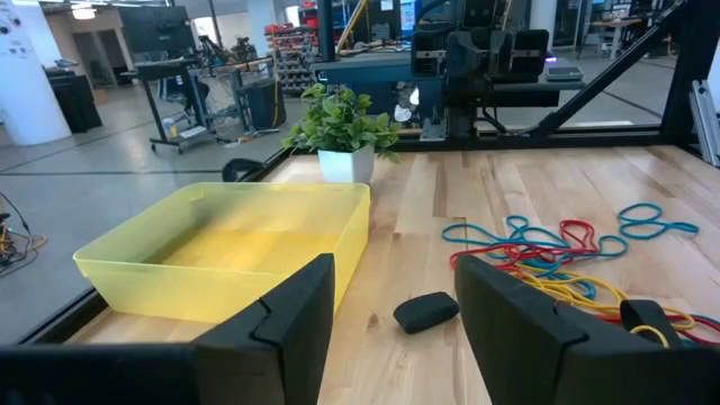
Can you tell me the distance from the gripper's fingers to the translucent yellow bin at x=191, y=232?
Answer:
40.3 cm
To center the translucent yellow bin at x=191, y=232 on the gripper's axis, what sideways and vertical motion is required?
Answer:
left 22.2 cm; down 12.8 cm
